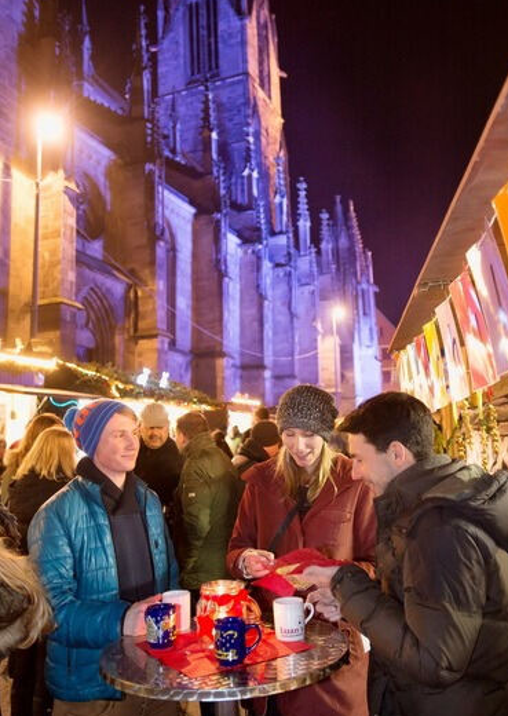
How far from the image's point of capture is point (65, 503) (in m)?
2.56

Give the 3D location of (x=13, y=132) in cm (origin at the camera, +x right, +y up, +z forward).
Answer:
(-650, 606, 1503)

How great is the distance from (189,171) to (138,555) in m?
28.0

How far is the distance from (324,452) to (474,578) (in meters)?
1.33

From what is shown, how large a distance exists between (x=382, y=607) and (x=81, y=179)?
69.1ft

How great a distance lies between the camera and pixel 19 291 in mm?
14788

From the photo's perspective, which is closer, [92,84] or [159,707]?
[159,707]

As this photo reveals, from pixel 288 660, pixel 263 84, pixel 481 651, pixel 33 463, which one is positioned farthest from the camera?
pixel 263 84

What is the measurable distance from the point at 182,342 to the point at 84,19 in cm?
1292

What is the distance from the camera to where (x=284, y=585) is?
2.26 metres

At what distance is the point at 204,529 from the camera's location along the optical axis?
14.6 feet

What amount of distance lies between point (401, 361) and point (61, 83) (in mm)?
12615

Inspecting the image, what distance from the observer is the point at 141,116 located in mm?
21455

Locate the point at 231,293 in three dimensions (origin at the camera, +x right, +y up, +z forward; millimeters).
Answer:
(-1263, 3628, 31764)

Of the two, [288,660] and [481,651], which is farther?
[288,660]

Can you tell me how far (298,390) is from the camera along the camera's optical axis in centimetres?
298

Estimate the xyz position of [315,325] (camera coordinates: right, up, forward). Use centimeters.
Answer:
(435, 226, 3940)

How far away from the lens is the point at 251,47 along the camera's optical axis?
40.1 m

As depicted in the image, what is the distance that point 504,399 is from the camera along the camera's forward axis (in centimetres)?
516

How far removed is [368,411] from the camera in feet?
6.73

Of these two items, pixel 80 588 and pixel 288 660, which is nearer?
pixel 288 660

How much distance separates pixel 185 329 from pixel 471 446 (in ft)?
70.7

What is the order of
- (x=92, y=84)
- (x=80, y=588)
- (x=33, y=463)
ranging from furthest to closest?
(x=92, y=84), (x=33, y=463), (x=80, y=588)
